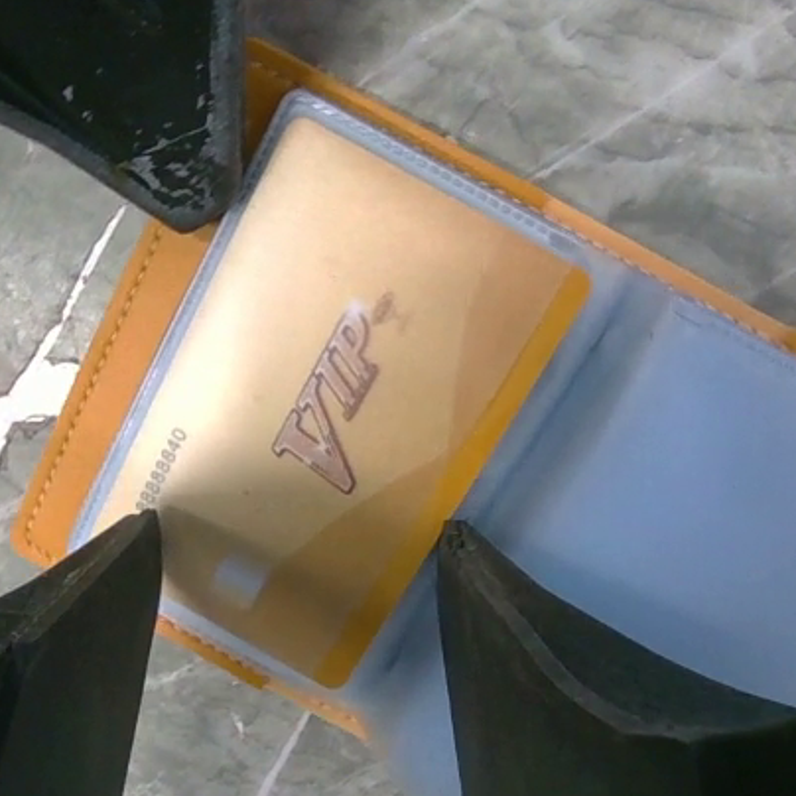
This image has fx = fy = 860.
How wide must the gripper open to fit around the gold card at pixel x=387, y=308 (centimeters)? 5.5 cm
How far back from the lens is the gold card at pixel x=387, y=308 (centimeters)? 13.8 cm
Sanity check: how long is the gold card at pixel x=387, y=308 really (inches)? 3.3 in
